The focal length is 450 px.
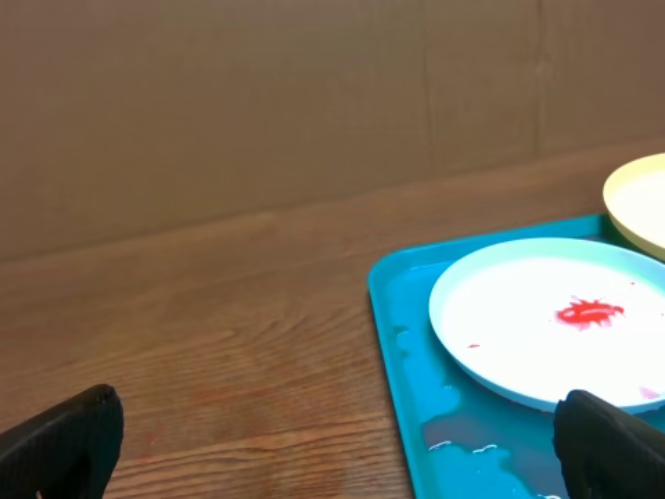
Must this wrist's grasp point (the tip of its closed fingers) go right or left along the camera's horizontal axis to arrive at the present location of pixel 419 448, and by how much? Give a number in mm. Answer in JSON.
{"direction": "right", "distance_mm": 51}

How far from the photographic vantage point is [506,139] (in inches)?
24.03

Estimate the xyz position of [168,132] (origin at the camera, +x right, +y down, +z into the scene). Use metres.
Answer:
(-0.211, -0.150, 0.581)

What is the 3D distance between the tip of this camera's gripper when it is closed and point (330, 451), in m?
0.21

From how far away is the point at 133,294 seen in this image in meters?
0.49

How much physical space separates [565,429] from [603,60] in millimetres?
632

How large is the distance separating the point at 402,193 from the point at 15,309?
0.48 metres

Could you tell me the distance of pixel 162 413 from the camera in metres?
0.33

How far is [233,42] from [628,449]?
22.37 inches

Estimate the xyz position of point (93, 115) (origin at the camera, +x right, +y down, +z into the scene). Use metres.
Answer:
(-0.300, -0.168, 0.567)

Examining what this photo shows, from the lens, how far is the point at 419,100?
581 mm

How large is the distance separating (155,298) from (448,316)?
305 mm

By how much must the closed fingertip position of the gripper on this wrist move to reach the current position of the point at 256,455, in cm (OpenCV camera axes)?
(-4.9, 9.7, 19.2)

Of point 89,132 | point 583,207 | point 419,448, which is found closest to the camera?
point 419,448

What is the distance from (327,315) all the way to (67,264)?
394 millimetres

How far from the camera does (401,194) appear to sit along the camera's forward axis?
589mm

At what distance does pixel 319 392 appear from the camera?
12.69 inches

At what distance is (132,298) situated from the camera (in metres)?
0.49

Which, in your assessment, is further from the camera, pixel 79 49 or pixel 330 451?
pixel 79 49

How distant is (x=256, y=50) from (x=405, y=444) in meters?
0.47

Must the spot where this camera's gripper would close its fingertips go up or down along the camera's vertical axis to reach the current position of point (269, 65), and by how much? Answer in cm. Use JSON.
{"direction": "up", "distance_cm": 25.9}

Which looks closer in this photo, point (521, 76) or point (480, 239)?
point (480, 239)

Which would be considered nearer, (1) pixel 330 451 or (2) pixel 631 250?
(1) pixel 330 451

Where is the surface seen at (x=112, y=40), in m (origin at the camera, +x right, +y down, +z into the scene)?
(-0.258, -0.245, 0.529)

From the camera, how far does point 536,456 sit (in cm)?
24.8

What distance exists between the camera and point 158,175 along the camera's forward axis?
1.986ft

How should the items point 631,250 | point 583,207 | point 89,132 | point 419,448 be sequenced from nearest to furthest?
point 419,448, point 631,250, point 583,207, point 89,132
